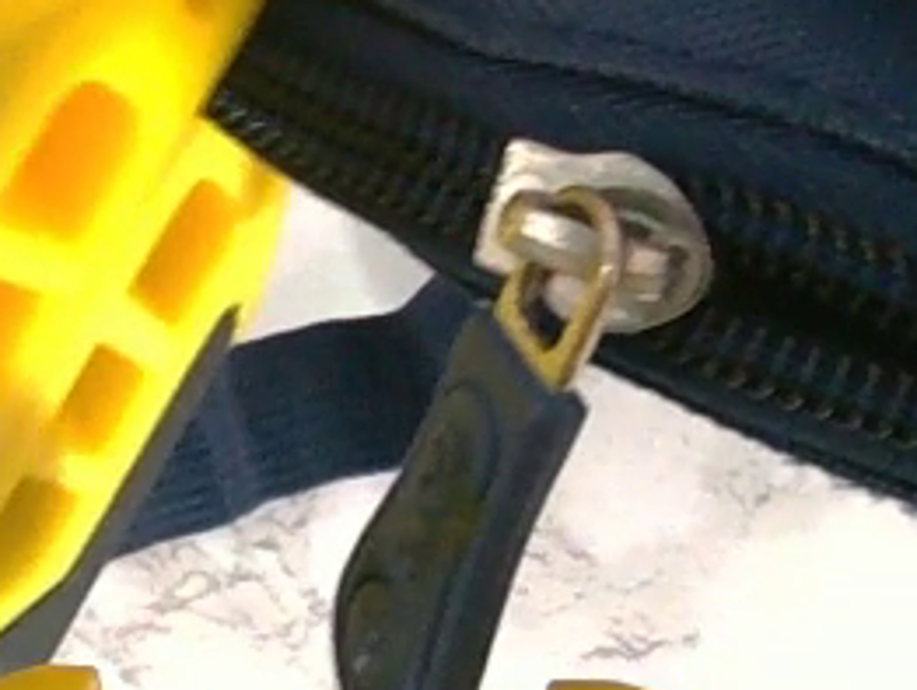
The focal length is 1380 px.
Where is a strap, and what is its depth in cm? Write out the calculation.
Pixel: (323, 404)
Opposite edges: (266, 341), (316, 484)
Size in the image = sqrt((316 - 266)**2 + (484 - 341)**2) = 151 px
Real size ~ 2.2 cm
Depth = focal length * real size / size in the image = 1380 * 2.2 / 151 = 20.1 cm
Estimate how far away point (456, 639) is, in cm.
8.2
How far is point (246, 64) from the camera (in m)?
0.092
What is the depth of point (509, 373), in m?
0.079
